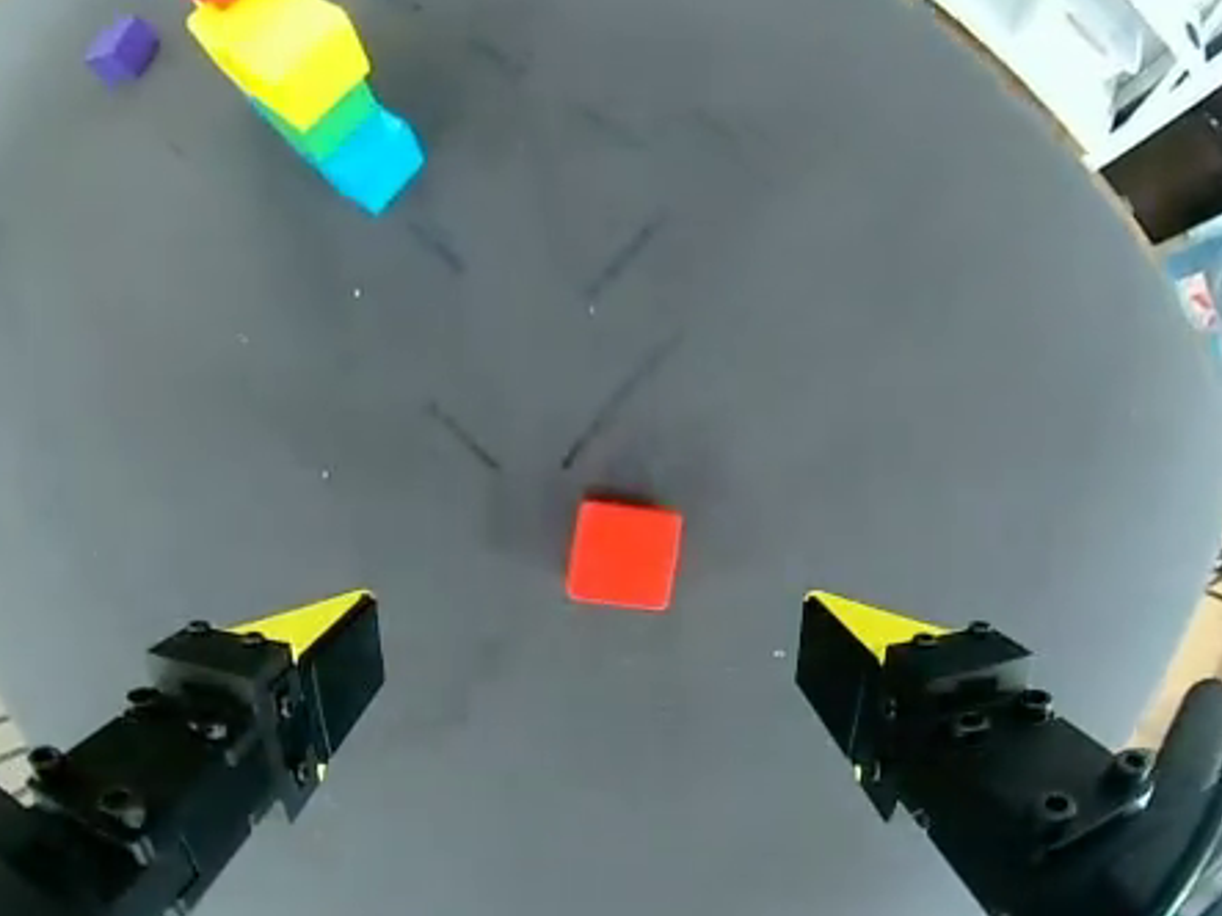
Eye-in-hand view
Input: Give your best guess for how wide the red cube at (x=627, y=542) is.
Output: The width of the red cube at (x=627, y=542) is 31 mm.
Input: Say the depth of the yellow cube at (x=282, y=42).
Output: The depth of the yellow cube at (x=282, y=42) is 124 mm.
